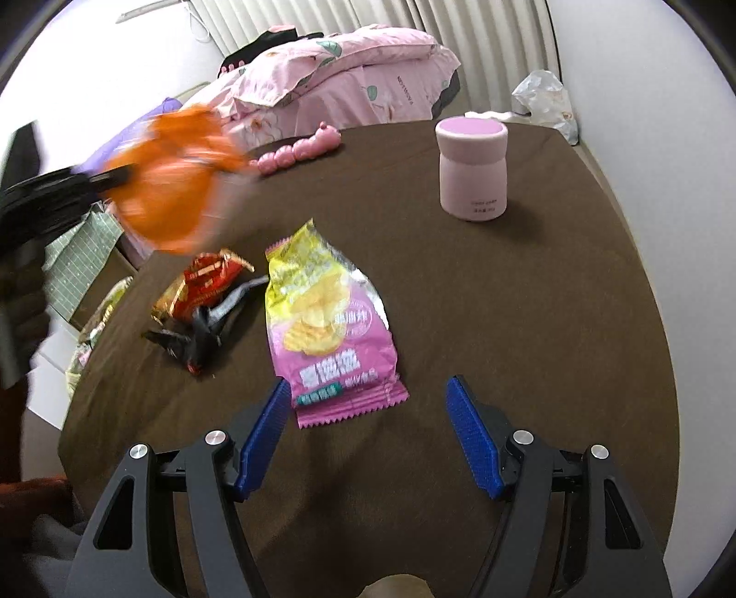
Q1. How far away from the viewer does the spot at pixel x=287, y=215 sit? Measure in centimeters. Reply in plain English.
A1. Measured from the camera, the spot at pixel x=287, y=215 is 25.2 cm away.

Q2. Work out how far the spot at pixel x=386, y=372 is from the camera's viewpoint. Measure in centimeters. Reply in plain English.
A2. The spot at pixel x=386, y=372 lies at roughly 12.9 cm from the camera.

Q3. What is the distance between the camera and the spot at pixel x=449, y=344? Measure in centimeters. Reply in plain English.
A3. The spot at pixel x=449, y=344 lies at roughly 14.0 cm from the camera.

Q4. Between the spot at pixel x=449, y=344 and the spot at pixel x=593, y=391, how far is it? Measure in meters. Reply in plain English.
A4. The direct distance between the spot at pixel x=593, y=391 and the spot at pixel x=449, y=344 works out to 0.082 m.

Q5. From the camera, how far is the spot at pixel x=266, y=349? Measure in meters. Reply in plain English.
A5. Seen from the camera, the spot at pixel x=266, y=349 lies at a depth of 0.165 m.

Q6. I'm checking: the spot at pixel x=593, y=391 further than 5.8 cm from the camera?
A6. Yes

